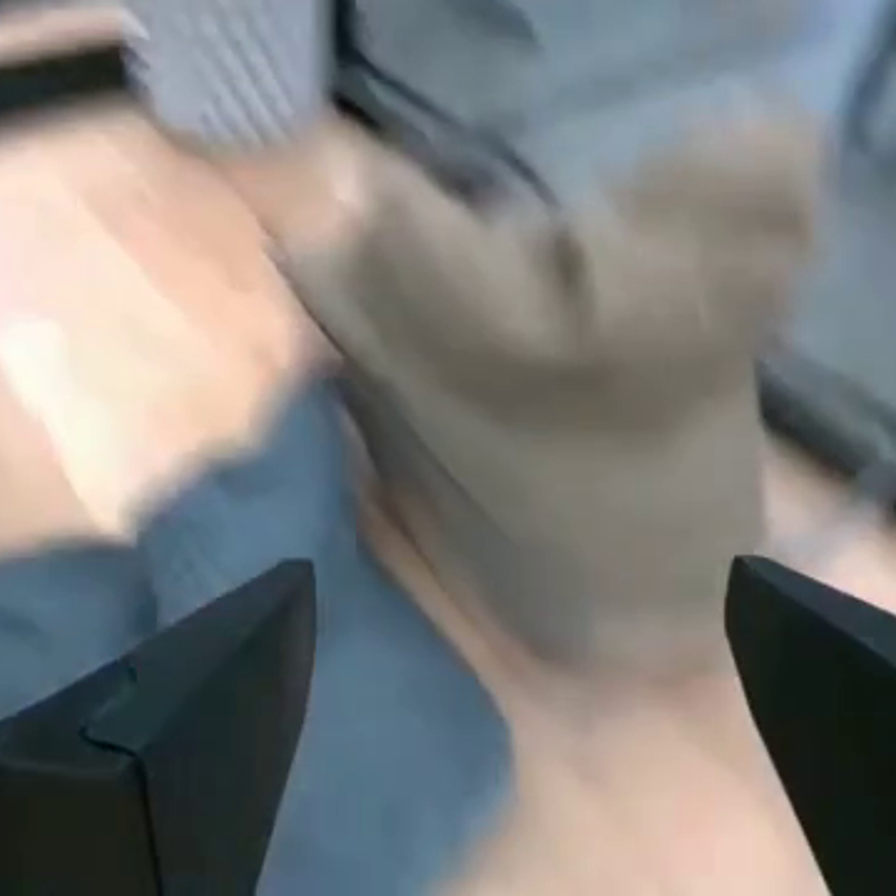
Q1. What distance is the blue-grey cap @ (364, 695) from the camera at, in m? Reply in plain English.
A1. Depth: 0.264 m.

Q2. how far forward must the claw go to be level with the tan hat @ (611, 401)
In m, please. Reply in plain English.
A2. It's 0.160 m.

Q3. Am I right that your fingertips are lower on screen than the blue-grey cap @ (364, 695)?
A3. No.

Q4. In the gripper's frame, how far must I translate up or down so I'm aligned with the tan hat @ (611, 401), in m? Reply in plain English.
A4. In the gripper's frame, the vertical correction needed to align with the tan hat @ (611, 401) is 0.022 m down.

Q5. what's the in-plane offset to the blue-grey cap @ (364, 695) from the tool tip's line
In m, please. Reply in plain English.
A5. Move the gripper 0.035 m left and 0.112 m down.

